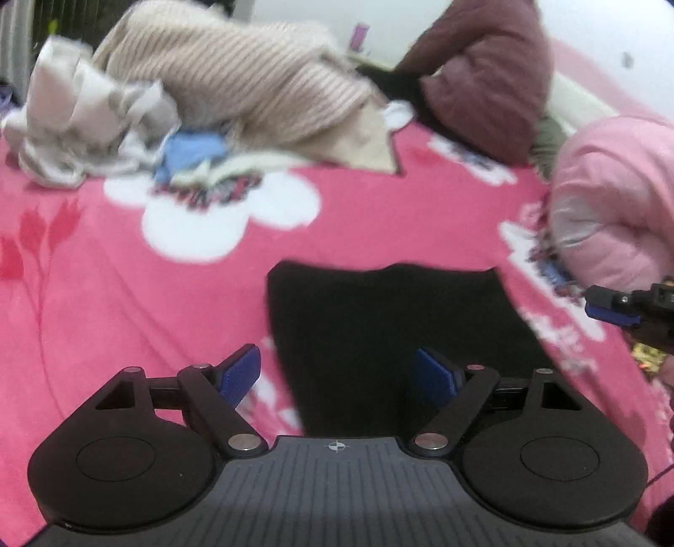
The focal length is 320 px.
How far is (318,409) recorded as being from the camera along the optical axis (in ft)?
0.54

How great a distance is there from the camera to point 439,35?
620 millimetres

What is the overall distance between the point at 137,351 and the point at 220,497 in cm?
15.0

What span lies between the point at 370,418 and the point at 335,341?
0.170 feet

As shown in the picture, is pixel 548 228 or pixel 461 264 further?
pixel 548 228

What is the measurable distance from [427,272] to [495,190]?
1.357 ft

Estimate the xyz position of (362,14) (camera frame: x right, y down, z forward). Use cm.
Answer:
(11.4, -133.9, 120.0)

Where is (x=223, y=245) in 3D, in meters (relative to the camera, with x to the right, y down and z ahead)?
(-0.092, -0.025, 0.239)

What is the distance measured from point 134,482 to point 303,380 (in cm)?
13.5

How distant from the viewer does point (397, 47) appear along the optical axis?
4.347 ft

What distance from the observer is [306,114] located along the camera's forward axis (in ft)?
1.13

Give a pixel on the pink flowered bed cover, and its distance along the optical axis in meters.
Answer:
(126,294), 0.180 meters

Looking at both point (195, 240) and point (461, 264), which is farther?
point (461, 264)

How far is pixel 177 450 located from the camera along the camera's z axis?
54mm

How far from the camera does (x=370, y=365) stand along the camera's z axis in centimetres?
18.6

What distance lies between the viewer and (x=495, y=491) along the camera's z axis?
0.04 meters

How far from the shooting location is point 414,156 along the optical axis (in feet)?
1.73

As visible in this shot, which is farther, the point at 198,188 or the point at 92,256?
the point at 198,188
